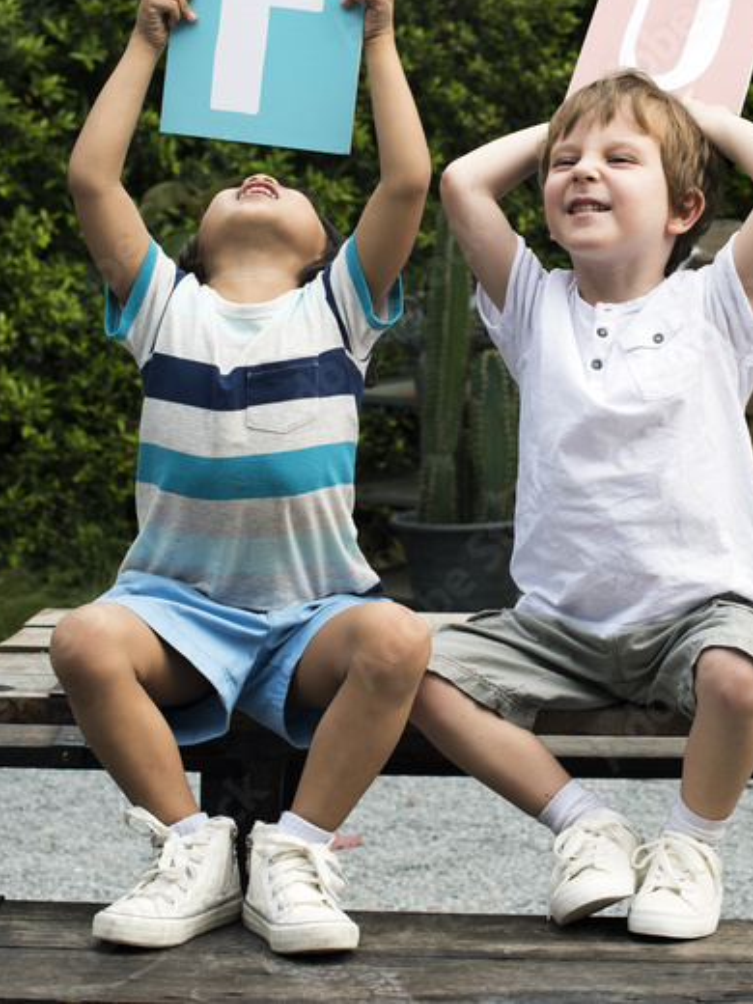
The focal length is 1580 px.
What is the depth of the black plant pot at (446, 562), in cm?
466.8
